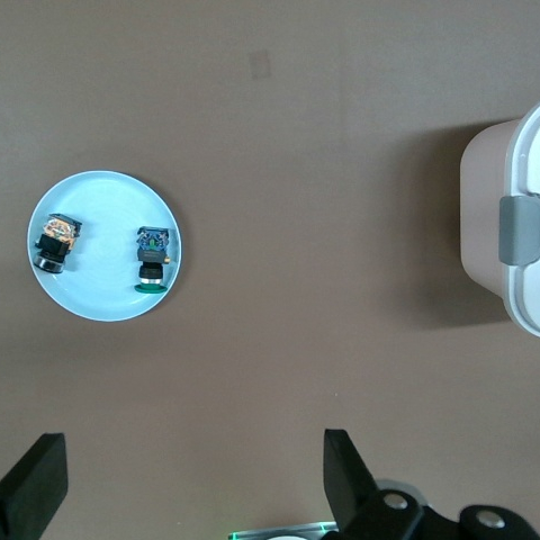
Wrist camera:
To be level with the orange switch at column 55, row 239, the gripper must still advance 0.354 metres.
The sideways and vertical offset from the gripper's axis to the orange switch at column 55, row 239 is 0.190 metres to the left and 0.074 metres up.
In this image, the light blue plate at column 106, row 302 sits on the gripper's left.
